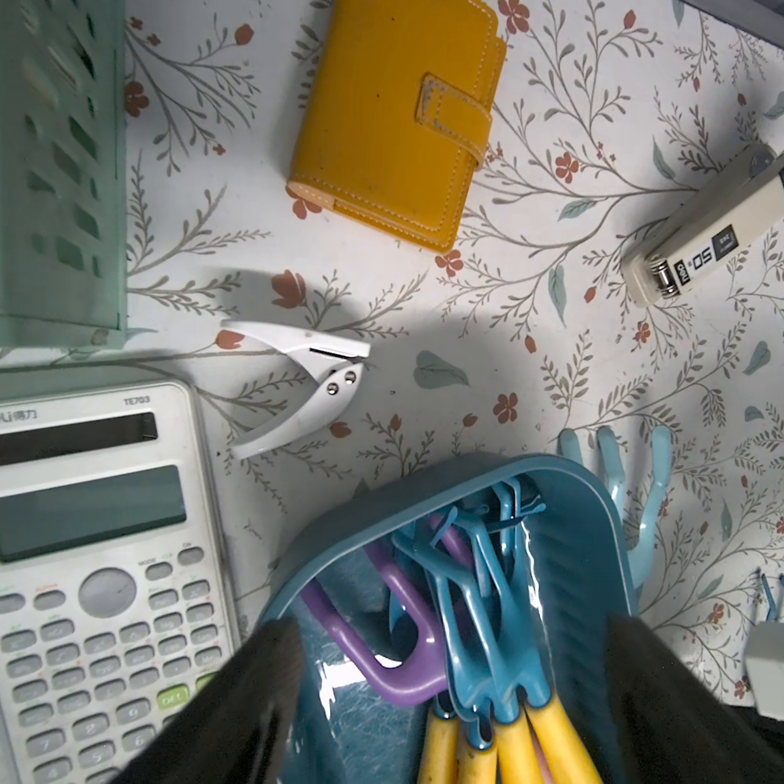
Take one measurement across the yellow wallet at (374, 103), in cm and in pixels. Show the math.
Actual size ≈ 7.9 cm
Edge pixels: (312, 86), (489, 134)
Size in the image = √((489 − 312)² + (134 − 86)²) = 183 px
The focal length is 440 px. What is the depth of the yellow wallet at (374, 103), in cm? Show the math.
Distance = focal length × actual size ÷ size in the image = 440 × 7.9 ÷ 183 = 19.0 cm
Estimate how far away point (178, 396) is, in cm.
17.1
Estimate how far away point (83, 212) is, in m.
0.135
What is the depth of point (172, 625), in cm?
17.5
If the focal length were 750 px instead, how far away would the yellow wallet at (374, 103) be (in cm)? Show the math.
Distance = focal length × actual size ÷ size in the image = 750 × 7.9 ÷ 183 = 32.4 cm
